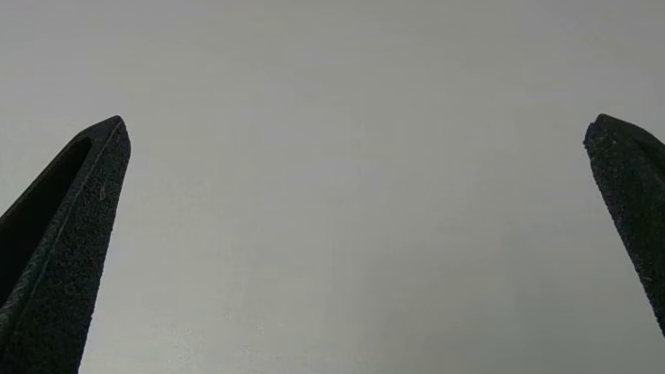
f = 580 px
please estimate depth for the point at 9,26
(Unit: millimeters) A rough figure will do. 379 mm
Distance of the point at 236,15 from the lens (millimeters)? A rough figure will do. 379 mm
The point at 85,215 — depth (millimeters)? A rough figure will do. 95 mm
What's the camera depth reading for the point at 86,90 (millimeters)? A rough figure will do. 333 mm
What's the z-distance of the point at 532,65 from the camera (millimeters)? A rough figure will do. 337 mm
